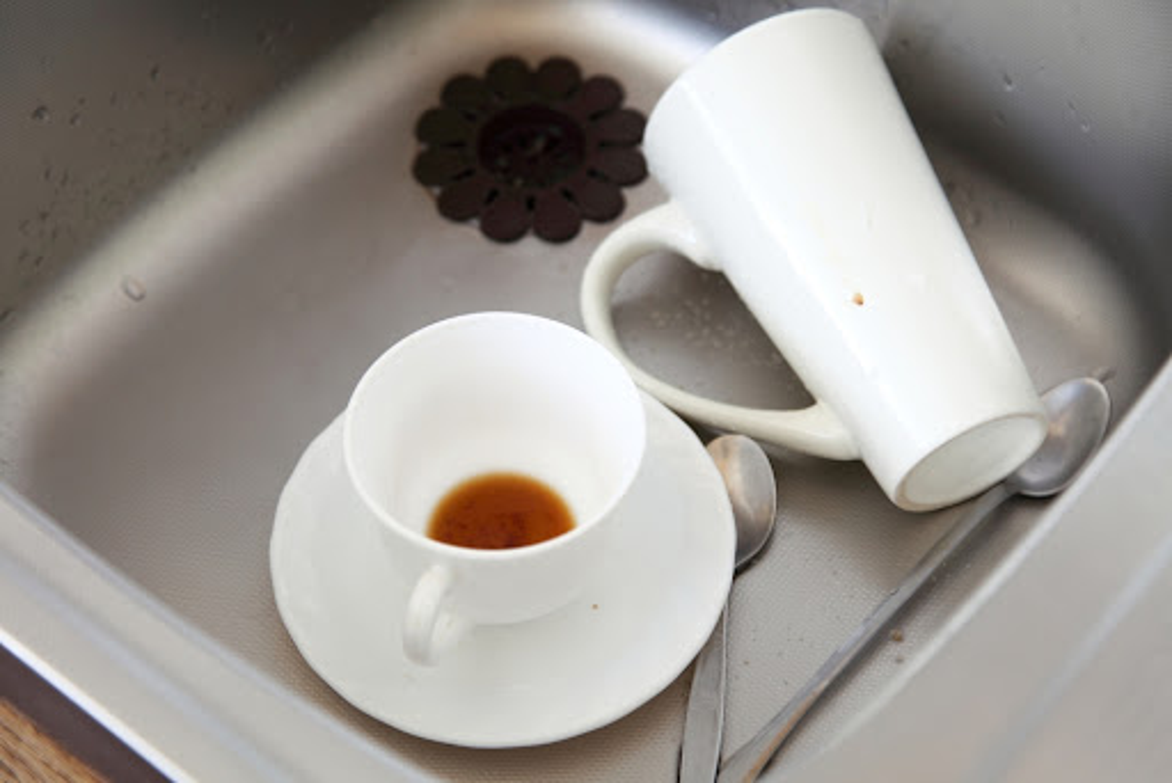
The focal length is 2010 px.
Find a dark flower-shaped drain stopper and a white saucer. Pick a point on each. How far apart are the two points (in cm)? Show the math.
Dark flower-shaped drain stopper: pixel (529, 149), depth ≈ 71.3 cm
White saucer: pixel (513, 658), depth ≈ 55.0 cm
Gap across the image ≈ 15.9 cm
Depth gap = 71.3 − 55.0 = 16.3 cm
Total distance = √(gap across the image² + depth gap²) = √(15.9² + 16.3²) = 22.8 cm
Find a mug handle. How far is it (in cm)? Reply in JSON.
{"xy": [692, 406], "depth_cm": 61.6}
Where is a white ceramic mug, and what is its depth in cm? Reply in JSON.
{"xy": [829, 262], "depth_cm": 57.2}
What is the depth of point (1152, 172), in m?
0.651
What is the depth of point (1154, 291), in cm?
65.3
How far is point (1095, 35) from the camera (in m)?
0.649
